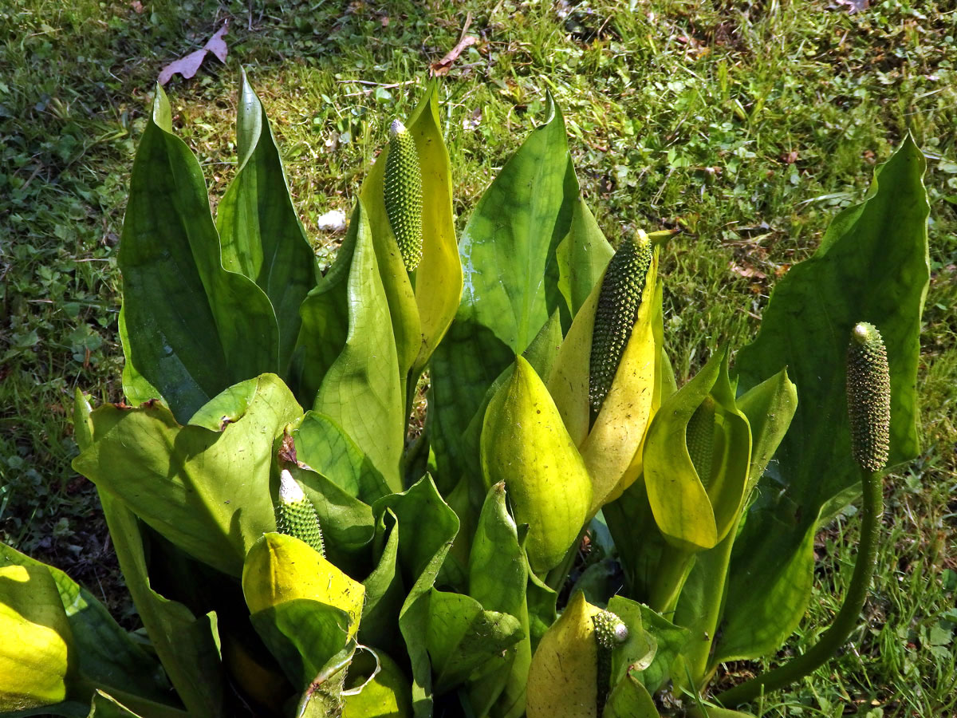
From the image, the width of the plant stem at column 841, row 617 is estimated at 1.3 centimeters.
The depth of the green seed pod shape at column 616, row 315 is 78.0 centimeters.
From one end to the other, the green seed pod shape at column 616, row 315 is roughly 9.6 centimeters.
